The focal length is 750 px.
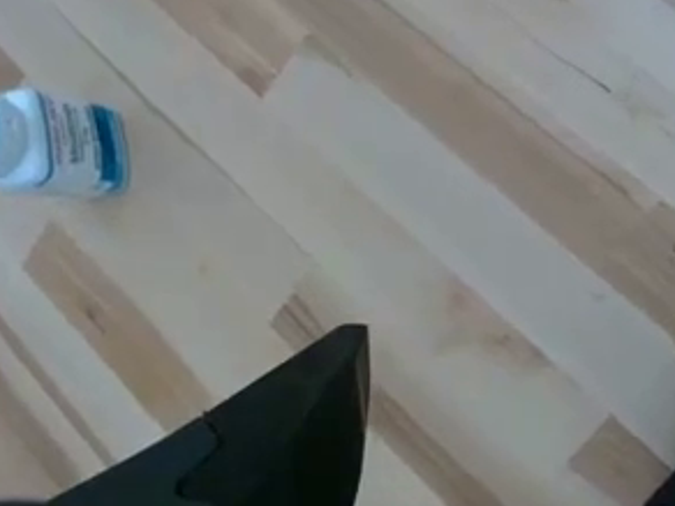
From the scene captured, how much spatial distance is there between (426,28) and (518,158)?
0.08 m

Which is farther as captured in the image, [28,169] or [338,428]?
[28,169]

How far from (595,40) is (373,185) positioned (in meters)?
0.13

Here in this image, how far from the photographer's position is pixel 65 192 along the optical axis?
0.43 metres

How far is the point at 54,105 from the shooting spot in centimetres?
41.0

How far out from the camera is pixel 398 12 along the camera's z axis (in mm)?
367

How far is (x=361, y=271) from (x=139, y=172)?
150 mm

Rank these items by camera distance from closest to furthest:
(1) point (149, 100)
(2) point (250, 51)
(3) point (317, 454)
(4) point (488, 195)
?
(3) point (317, 454), (4) point (488, 195), (2) point (250, 51), (1) point (149, 100)

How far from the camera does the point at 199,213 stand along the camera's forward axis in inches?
16.71

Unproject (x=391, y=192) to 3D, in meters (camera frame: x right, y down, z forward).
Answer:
(0.028, -0.030, 0.370)

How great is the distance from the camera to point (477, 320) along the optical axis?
13.71 inches

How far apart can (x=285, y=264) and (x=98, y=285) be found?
12.5 centimetres

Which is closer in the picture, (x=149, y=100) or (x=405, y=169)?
(x=405, y=169)

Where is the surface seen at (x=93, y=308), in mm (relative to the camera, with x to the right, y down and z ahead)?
(-137, 32, 460)

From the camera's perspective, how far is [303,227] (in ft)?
1.29

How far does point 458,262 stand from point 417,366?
2.16 inches

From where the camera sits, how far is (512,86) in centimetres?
34.0

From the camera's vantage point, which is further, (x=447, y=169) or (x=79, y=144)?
(x=79, y=144)

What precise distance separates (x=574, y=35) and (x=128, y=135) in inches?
10.13

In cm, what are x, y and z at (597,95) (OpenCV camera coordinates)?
(11.7, -7.1, 32.0)

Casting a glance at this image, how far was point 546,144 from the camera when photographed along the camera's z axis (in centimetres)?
33.2

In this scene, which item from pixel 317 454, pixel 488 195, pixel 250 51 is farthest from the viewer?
pixel 250 51

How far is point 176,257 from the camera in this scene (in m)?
0.43
